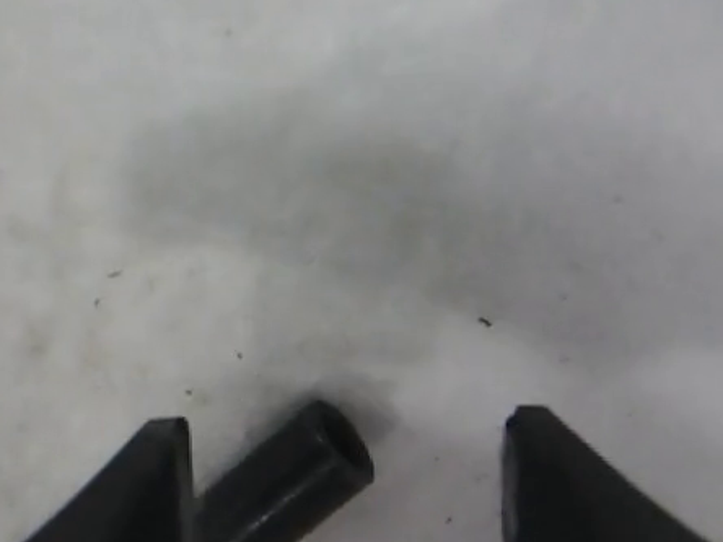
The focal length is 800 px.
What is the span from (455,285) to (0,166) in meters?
0.08

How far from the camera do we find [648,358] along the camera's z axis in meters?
0.15

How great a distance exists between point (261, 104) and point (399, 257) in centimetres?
3.7

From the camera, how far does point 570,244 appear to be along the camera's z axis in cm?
14.5

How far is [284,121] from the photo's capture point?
13.4 cm

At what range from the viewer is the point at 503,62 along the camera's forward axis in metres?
0.13

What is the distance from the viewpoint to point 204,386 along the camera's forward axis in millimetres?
150

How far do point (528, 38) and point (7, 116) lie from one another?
0.09 meters

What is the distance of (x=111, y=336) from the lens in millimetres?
146

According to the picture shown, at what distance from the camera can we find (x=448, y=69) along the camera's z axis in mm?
133

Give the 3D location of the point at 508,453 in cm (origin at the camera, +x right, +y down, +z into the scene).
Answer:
(2.1, 2.6, 11.5)

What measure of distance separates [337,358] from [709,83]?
81 mm

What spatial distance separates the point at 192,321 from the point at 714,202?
95 mm

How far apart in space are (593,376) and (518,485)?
50mm

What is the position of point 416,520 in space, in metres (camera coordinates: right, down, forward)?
(0.011, 0.049, 0.163)

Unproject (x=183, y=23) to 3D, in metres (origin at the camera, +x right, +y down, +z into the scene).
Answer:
(-0.029, -0.040, 0.128)

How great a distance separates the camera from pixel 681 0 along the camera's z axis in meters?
0.13

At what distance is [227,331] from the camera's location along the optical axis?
14.7 centimetres
